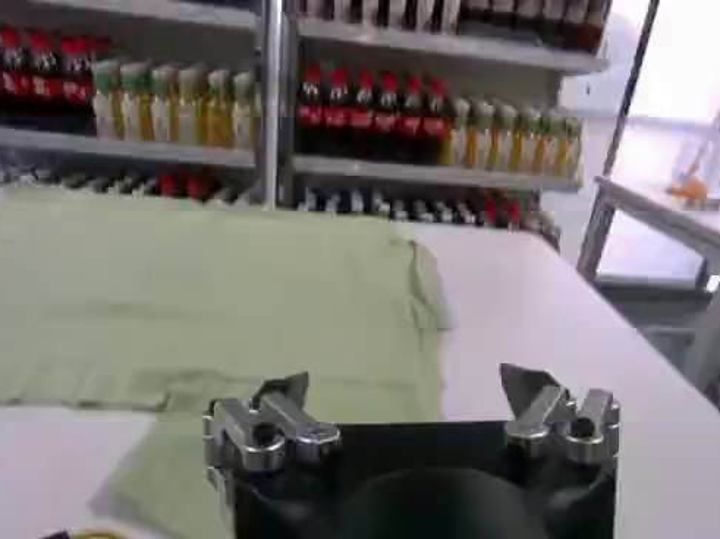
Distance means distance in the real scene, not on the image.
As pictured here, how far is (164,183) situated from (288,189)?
0.370 m

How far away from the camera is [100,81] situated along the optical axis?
1.343m

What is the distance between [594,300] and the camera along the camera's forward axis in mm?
568

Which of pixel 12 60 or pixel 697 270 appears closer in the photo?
pixel 12 60

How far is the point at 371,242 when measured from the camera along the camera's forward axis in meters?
0.671

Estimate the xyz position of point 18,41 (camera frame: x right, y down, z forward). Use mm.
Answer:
(-901, -602, 1356)

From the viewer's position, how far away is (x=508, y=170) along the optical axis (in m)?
1.463

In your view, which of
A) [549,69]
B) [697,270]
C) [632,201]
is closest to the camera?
[632,201]

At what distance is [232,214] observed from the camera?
0.715 m

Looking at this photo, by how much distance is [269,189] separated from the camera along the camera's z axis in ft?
4.463

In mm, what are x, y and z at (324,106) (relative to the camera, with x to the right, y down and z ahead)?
(-97, -460, 1389)

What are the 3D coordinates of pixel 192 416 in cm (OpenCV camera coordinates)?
(-11.2, 9.9, 33.2)

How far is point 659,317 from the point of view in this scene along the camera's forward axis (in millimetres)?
2264

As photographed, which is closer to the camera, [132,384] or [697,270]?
[132,384]

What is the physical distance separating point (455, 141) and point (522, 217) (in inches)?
13.48

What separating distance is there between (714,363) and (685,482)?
30.54 inches

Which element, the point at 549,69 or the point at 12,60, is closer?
the point at 12,60

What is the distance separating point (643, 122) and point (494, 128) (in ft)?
3.362

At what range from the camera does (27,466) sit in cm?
28.7

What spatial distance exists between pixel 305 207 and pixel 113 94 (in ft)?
1.934

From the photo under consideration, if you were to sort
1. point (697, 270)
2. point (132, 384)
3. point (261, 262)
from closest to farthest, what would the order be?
1. point (132, 384)
2. point (261, 262)
3. point (697, 270)

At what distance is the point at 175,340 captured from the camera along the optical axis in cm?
41.6

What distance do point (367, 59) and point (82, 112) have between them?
2.792ft
